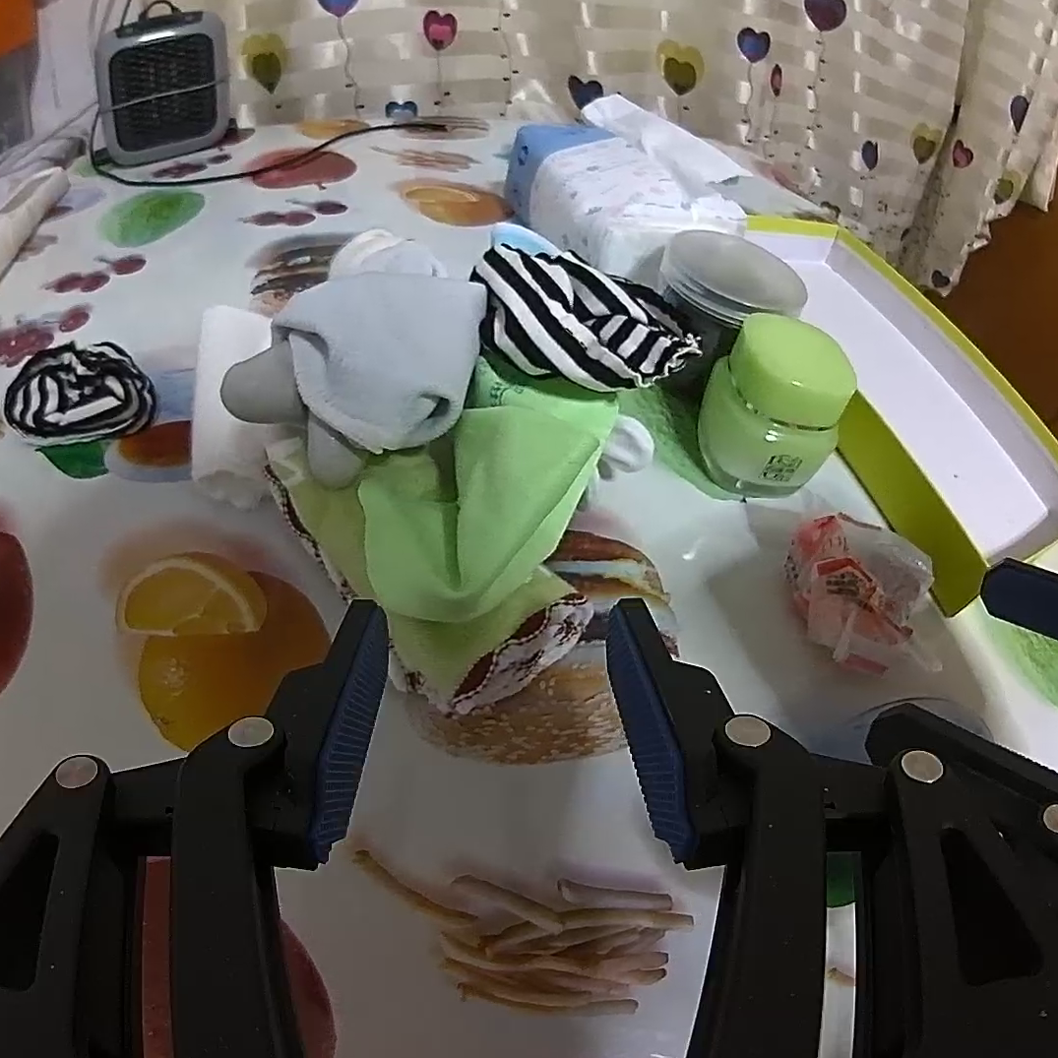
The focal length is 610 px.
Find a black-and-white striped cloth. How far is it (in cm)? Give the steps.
Position in the image: (557, 315)
Edge pixels: (489, 300), (699, 349)
Span in pixels = √((699 − 489)² + (349 − 300)²) = 216 px
True span ≈ 7.0 cm
Depth = focal length × true span ÷ span in pixels = 610 × 7.0 ÷ 216 = 19.8 cm
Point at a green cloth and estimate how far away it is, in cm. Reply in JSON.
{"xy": [448, 529], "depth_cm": 15.3}
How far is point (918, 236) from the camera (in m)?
0.839
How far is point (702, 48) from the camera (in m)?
0.599
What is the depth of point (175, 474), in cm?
21.2
